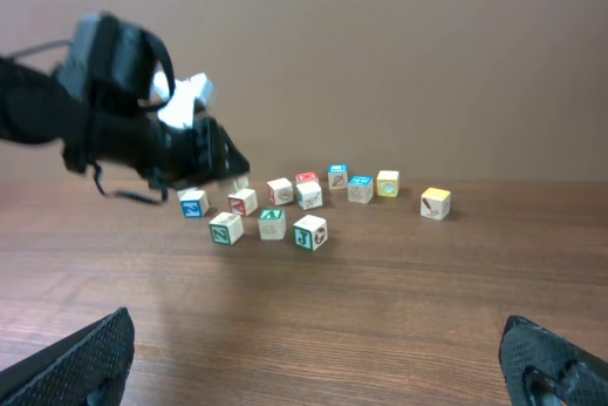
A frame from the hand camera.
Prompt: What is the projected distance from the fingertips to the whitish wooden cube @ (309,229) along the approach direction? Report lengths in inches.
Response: roughly 12.8 in

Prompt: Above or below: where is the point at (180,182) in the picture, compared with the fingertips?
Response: above

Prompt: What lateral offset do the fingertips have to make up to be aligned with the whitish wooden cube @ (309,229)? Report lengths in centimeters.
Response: left 1.1 cm

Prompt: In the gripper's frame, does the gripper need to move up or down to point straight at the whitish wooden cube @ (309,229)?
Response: down

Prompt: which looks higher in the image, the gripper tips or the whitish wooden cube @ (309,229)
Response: the whitish wooden cube @ (309,229)

